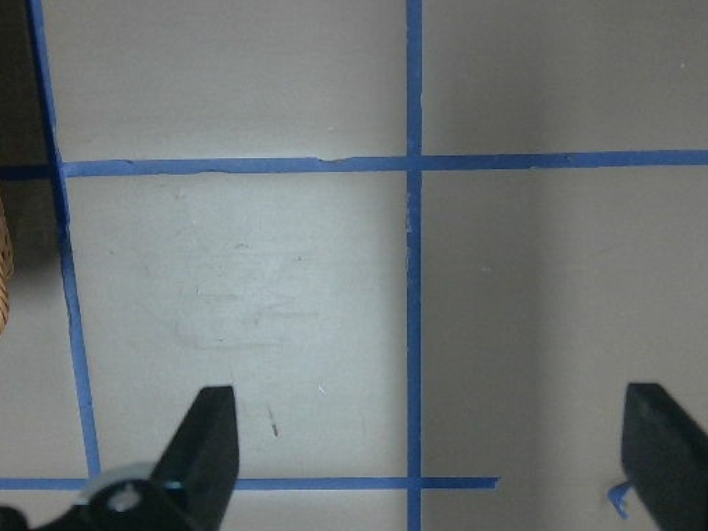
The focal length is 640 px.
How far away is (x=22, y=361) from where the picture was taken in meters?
0.470

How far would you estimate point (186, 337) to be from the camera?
458 mm

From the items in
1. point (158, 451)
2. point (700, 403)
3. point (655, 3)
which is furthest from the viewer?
point (158, 451)

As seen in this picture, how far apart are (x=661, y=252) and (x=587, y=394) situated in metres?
0.112

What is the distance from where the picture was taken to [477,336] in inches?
17.55

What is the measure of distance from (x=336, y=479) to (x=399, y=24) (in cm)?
32.3

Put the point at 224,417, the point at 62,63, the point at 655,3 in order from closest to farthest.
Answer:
the point at 224,417 < the point at 655,3 < the point at 62,63

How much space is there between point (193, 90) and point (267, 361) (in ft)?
0.624

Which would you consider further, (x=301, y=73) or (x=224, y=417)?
(x=301, y=73)

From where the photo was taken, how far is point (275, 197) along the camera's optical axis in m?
0.428

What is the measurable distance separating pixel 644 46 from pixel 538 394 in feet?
0.796

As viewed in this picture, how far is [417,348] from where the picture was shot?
45.1 cm

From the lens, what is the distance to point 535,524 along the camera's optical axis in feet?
1.583

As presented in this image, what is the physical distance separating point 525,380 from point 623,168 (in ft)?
0.524

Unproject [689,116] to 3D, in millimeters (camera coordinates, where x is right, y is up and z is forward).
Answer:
(214, 95, 398)

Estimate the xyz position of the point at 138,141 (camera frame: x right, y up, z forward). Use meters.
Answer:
(-0.141, 0.081, 0.423)

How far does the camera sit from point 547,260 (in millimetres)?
429

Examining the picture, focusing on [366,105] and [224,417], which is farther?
[366,105]

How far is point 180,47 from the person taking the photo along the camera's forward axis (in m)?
0.406

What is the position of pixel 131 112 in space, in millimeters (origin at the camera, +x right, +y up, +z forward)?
(-144, 99, 418)

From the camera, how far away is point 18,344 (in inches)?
18.38

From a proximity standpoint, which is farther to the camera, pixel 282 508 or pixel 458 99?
pixel 282 508

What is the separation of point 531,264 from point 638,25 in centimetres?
16.5
